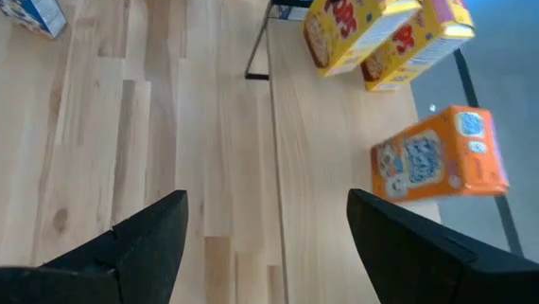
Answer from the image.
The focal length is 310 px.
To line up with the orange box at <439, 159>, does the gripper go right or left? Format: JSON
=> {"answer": "right"}
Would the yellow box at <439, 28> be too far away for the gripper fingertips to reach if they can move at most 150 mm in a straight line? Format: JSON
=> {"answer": true}
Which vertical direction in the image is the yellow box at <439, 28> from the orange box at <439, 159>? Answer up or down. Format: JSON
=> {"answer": "up"}
